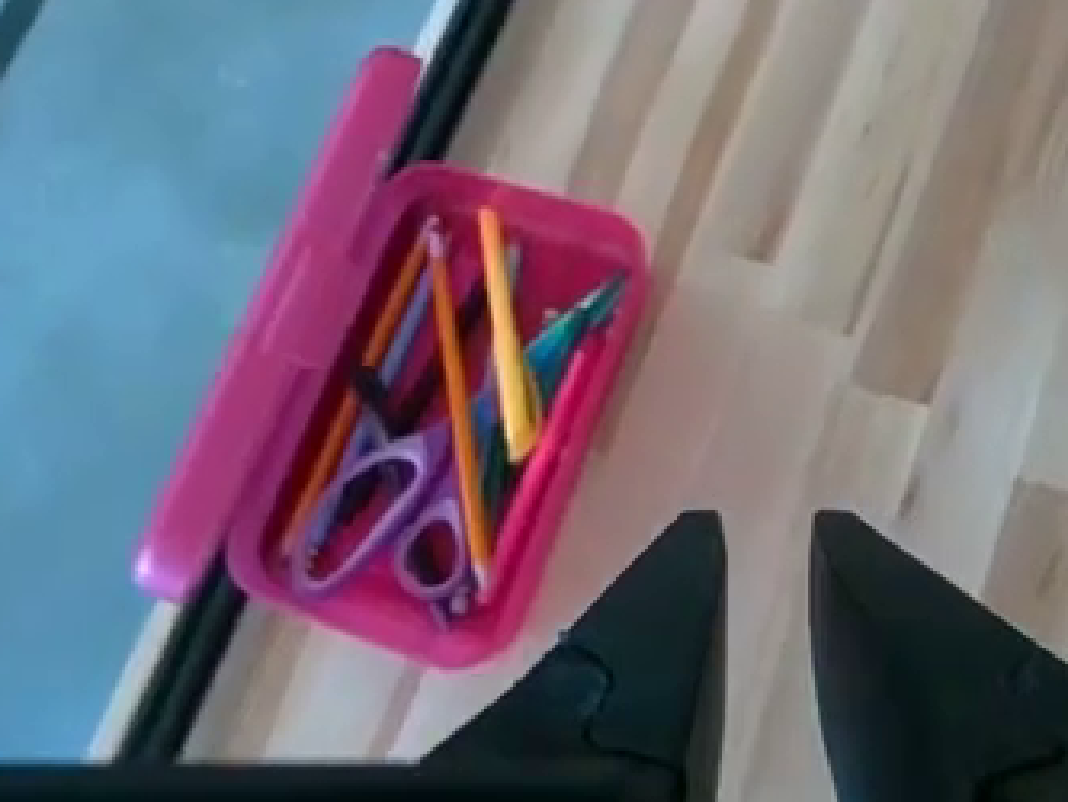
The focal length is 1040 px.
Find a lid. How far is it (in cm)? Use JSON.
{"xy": [287, 335], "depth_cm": 35.4}
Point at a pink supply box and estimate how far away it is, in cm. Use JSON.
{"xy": [261, 428], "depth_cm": 35.5}
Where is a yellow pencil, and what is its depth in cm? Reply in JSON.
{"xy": [508, 360], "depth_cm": 47.7}
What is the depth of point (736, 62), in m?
0.54
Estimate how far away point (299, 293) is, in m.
0.36
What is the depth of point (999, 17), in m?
0.52
